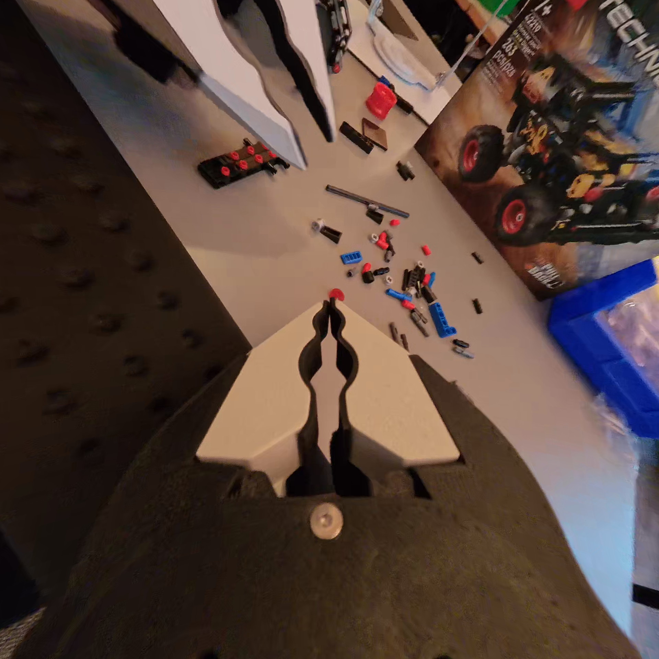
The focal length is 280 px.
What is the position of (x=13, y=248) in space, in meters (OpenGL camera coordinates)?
(-0.124, 0.032, -0.108)

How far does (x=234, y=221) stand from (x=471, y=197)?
30.1 centimetres

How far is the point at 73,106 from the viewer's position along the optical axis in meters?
0.144

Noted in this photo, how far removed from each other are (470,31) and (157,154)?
81.61 inches

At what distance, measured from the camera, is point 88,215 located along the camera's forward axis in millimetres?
126

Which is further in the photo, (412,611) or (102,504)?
(102,504)

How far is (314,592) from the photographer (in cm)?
4.1

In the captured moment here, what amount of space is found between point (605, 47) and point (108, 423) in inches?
16.80

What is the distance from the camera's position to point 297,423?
71 millimetres

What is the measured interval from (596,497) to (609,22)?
41.1 cm

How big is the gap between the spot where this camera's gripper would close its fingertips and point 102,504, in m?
0.123

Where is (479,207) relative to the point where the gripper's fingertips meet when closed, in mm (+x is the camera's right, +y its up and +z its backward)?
(186, 137, -191)

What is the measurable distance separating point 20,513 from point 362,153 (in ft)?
1.129

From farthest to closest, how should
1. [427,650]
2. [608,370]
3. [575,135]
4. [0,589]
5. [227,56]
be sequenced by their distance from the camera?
1. [608,370]
2. [575,135]
3. [227,56]
4. [0,589]
5. [427,650]

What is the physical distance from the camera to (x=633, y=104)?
234 mm

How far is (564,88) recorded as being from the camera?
25.1cm

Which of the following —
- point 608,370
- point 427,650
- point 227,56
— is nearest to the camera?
point 427,650

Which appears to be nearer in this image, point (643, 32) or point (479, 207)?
point (643, 32)

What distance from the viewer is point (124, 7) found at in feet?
0.347

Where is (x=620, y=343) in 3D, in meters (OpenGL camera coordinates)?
(0.309, -0.014, -0.294)

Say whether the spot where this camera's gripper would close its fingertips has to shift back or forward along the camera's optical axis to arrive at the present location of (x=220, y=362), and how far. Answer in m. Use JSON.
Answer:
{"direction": "back", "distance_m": 0.021}

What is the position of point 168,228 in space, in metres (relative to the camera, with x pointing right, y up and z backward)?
(-0.085, 0.053, -0.147)

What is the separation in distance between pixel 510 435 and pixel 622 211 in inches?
9.77

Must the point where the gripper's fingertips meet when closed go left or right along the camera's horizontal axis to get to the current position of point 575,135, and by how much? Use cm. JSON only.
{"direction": "right", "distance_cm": 23.4}

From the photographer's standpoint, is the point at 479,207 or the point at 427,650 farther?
the point at 479,207

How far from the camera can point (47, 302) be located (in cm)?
10.8

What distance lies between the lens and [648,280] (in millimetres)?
269
